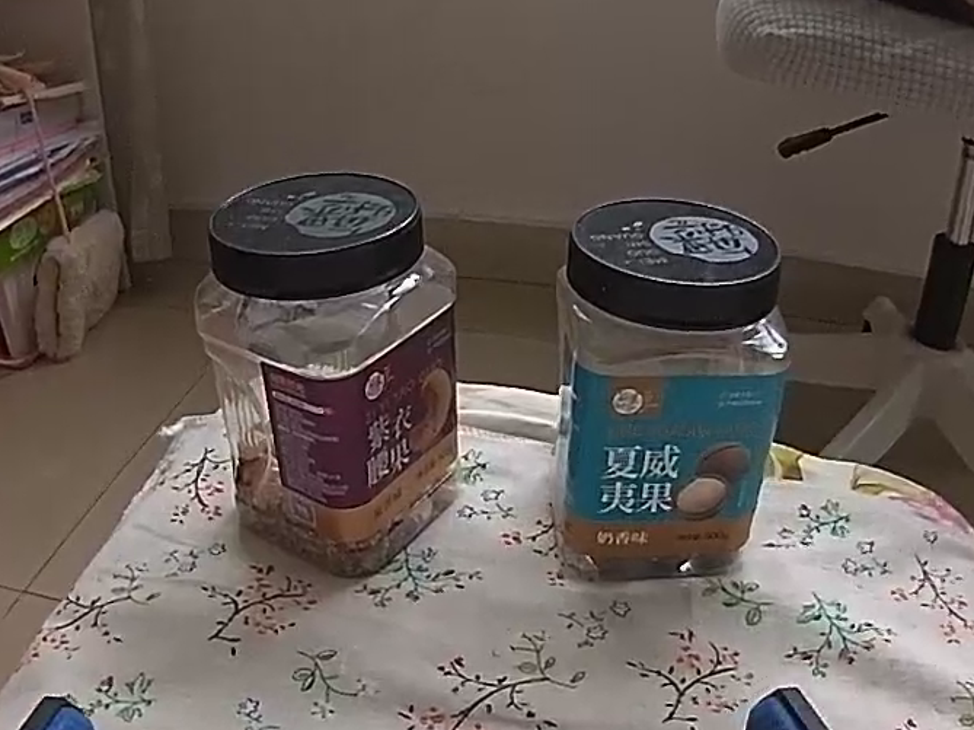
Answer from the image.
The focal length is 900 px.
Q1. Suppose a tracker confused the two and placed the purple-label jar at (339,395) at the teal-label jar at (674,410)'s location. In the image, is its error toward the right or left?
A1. right

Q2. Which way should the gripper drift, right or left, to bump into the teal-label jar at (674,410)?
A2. right

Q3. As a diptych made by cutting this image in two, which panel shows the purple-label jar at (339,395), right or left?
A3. left

